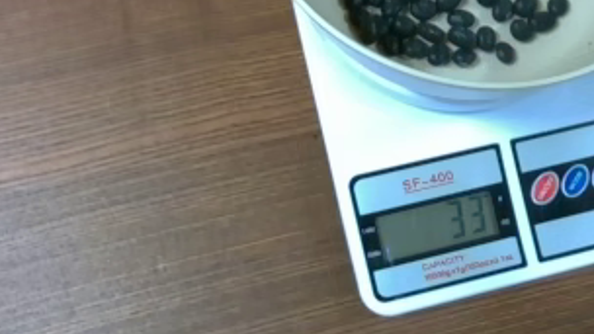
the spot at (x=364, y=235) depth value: 0.271 metres.
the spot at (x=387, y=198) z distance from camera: 0.271 metres.
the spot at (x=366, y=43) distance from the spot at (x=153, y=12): 0.116 metres.
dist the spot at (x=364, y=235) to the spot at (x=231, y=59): 0.108 metres.
